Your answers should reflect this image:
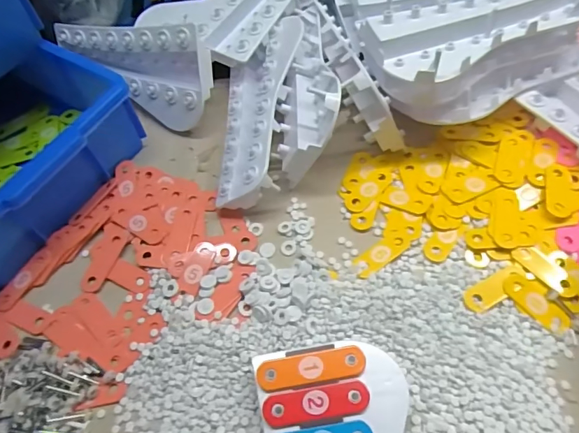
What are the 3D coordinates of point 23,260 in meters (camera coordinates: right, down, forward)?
(-0.269, 0.045, 0.456)

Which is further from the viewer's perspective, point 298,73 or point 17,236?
point 298,73

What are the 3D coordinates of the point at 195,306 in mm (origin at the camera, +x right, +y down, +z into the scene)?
(-89, 85, 425)

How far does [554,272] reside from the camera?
0.411 meters

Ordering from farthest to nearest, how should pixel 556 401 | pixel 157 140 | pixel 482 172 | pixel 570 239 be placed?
pixel 157 140 > pixel 482 172 > pixel 570 239 > pixel 556 401

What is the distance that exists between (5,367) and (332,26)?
484 millimetres

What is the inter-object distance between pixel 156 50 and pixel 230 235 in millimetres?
229

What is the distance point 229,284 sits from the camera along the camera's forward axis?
1.433 ft

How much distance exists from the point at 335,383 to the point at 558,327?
0.204 m

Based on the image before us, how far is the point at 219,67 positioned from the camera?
1.860ft

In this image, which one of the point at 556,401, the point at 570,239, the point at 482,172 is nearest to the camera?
the point at 556,401

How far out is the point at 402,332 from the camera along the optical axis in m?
0.391

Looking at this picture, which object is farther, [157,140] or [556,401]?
[157,140]

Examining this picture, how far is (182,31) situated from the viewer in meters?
0.480

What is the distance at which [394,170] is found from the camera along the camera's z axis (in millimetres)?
490

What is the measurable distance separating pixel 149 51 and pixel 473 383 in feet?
1.563

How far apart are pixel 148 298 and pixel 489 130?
0.405m

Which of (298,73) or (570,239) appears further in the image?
(298,73)

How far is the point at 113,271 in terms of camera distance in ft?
1.487

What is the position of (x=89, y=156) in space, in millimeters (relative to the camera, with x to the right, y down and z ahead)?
(-205, -62, 460)

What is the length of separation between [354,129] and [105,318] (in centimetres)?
33.9

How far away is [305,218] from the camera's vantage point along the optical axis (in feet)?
1.533

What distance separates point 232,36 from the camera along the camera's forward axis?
0.535 m
